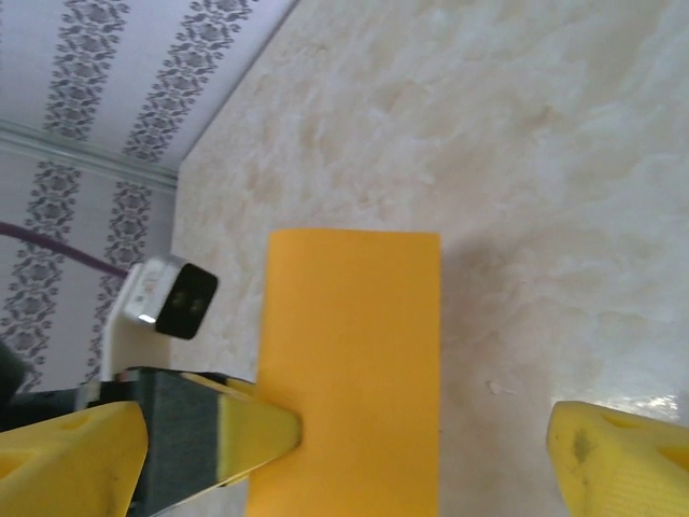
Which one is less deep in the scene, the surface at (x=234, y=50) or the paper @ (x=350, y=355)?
The paper @ (x=350, y=355).
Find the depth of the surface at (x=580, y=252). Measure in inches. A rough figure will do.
8 in.
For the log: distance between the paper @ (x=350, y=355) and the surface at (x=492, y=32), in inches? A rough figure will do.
9 in.
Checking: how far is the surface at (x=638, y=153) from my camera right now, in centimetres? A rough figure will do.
19 cm.
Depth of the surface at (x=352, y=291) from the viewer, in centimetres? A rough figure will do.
21 cm.
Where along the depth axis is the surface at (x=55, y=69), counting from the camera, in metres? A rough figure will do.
0.64 m.
